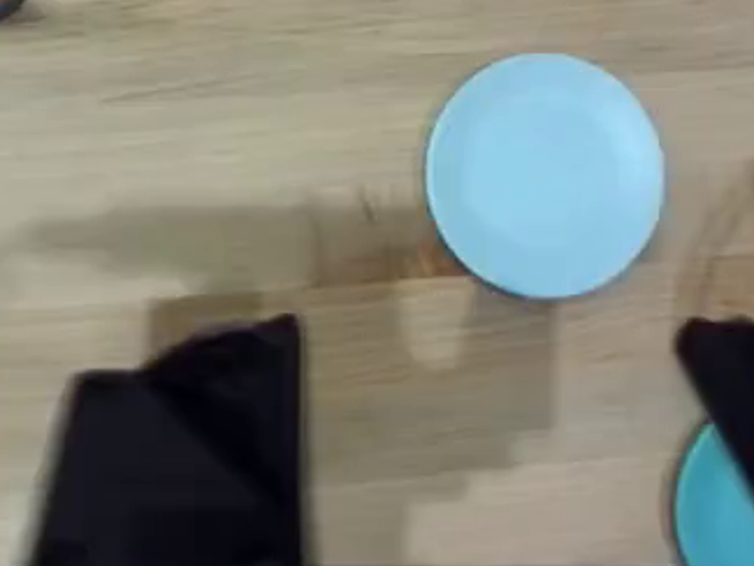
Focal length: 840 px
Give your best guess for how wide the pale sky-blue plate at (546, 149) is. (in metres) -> 0.114 m
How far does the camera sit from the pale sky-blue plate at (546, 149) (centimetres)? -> 40.0 cm
